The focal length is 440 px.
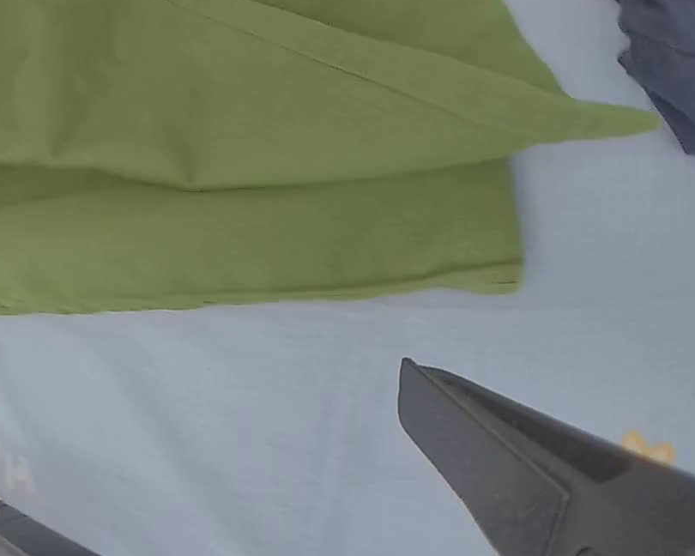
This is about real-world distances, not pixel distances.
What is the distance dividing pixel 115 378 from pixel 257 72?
177mm

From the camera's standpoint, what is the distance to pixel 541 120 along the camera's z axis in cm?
16.7

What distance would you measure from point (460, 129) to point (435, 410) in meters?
0.115

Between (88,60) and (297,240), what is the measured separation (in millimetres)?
161

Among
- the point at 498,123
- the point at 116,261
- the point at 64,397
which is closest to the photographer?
the point at 498,123

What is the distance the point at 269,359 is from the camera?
20.4cm

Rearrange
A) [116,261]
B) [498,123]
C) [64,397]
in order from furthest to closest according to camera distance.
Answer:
[64,397] → [116,261] → [498,123]

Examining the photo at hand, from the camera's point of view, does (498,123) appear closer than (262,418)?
Yes

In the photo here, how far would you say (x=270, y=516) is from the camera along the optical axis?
0.203 m

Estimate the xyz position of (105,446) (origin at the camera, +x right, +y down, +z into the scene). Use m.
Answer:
(-0.124, 0.100, 0.222)

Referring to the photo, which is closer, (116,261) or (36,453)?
(116,261)

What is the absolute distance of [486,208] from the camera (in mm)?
178

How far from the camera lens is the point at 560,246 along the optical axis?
180mm

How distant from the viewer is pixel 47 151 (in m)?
0.198

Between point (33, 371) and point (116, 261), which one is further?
point (33, 371)

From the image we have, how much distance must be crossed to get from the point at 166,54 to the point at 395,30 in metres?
0.118

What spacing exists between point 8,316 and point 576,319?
31.2 centimetres

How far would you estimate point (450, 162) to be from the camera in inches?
7.01

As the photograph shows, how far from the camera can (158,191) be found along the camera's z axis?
0.644 feet

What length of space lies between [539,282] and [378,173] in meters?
0.076

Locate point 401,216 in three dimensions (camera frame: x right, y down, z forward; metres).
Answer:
(0.022, -0.024, 0.183)

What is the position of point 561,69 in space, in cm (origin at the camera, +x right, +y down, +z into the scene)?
(9.6, -8.0, 17.7)

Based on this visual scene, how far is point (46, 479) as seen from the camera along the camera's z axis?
0.230 meters
